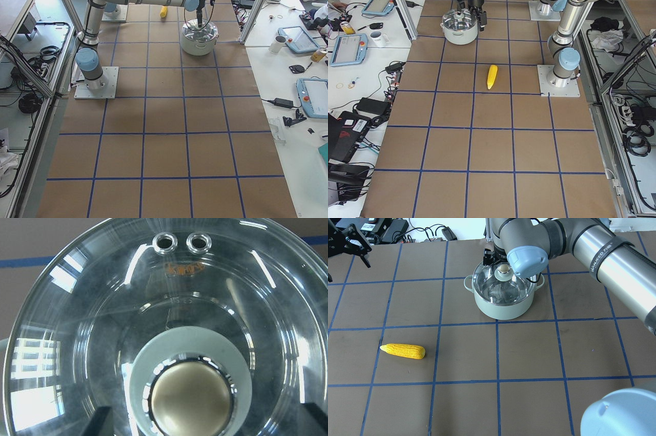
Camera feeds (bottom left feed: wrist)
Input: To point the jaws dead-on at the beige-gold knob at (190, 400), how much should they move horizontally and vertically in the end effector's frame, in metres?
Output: 0.007 metres left, 0.014 metres up
